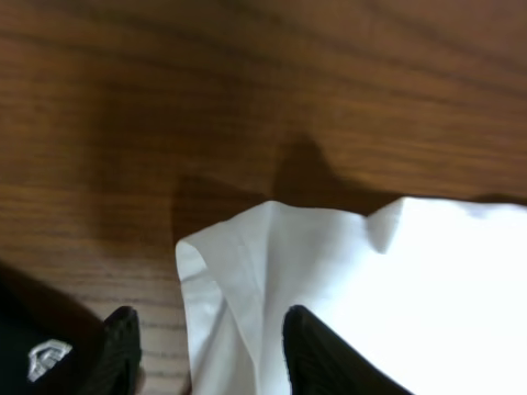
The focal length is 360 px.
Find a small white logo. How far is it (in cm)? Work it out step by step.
Location: (47, 354)
Opposite edges: (28, 369), (62, 342)
Span in pixels = √((62 - 28)² + (369 - 342)²) = 43 px
Actual span ≈ 1.6 cm
Depth = focal length × actual span / span in pixels = 360 × 1.6 / 43 = 13.4 cm
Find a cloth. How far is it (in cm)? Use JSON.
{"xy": [427, 279], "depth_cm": 18.0}
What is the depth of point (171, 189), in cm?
15.2
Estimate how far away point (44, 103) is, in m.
0.144
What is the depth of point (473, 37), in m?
0.166
